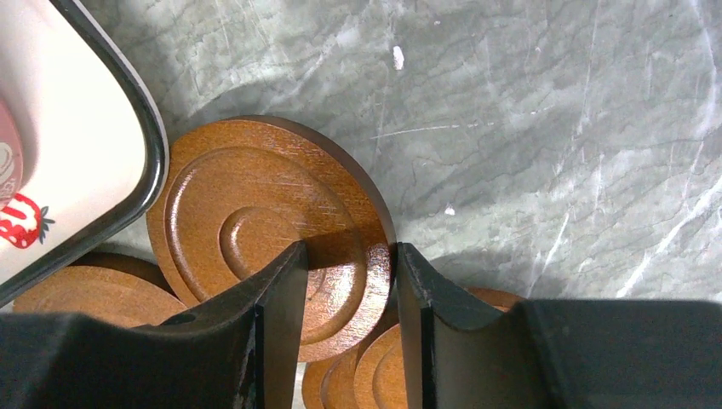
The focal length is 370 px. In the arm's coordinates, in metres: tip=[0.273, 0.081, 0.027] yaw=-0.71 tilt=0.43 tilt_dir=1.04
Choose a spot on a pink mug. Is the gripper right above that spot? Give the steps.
Pink mug: pixel (11, 149)
Where the gripper would land: (355, 241)
Offset right in the image ≈ -0.134 m
Offset up in the image ≈ 0.038 m
Image right, in the arm's axes = (cos(yaw), sin(yaw)) = (cos(-0.71), sin(-0.71)) = (0.758, -0.652)
Image up, in the arm's axes = (-sin(yaw), cos(yaw)) = (0.652, 0.758)
Move = offset right · image right + offset up · image up = -0.134 · (0.758, -0.652) + 0.038 · (0.652, 0.758) = (-0.077, 0.116) m
Goal = tip + move = (0.273, 0.081) + (-0.077, 0.116) = (0.196, 0.197) m
Length of the move = √((-0.077)² + 0.116²) = 0.139 m
Lined up (within 0.02 m)? 0.139 ≥ 0.02, so no
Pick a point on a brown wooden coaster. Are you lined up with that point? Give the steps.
Brown wooden coaster: pixel (266, 189)
Where the gripper would land: (355, 241)
Offset right in the image ≈ -0.036 m
Offset up in the image ≈ 0.020 m
Image right, in the arm's axes = (cos(yaw), sin(yaw)) = (cos(-0.71), sin(-0.71)) = (0.758, -0.652)
Image up, in the arm's axes = (-sin(yaw), cos(yaw)) = (0.652, 0.758)
Move = offset right · image right + offset up · image up = -0.036 · (0.758, -0.652) + 0.020 · (0.652, 0.758) = (-0.014, 0.039) m
Goal = tip + move = (0.273, 0.081) + (-0.014, 0.039) = (0.259, 0.120) m
Length of the move = √((-0.014)² + 0.039²) = 0.041 m
Lined up (within 0.02 m)? 0.041 ≥ 0.02, so no
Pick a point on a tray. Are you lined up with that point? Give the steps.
Tray: pixel (73, 91)
Where the gripper would land: (355, 241)
Offset right in the image ≈ -0.108 m
Offset up in the image ≈ 0.059 m
Image right, in the arm's axes = (cos(yaw), sin(yaw)) = (cos(-0.71), sin(-0.71)) = (0.758, -0.652)
Image up, in the arm's axes = (-sin(yaw), cos(yaw)) = (0.652, 0.758)
Move = offset right · image right + offset up · image up = -0.108 · (0.758, -0.652) + 0.059 · (0.652, 0.758) = (-0.043, 0.115) m
Goal = tip + move = (0.273, 0.081) + (-0.043, 0.115) = (0.230, 0.196) m
Length of the move = √((-0.043)² + 0.115²) = 0.123 m
Lined up (within 0.02 m)? 0.123 ≥ 0.02, so no
